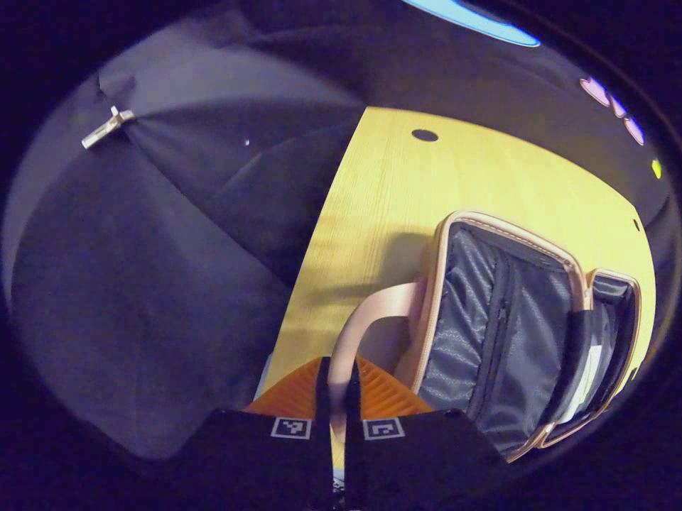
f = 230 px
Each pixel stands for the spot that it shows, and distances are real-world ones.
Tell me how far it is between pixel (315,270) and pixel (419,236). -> 13.0 cm
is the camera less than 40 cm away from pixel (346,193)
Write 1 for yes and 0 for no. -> 1
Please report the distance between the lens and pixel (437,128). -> 35.7 cm
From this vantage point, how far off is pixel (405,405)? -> 7.7 cm
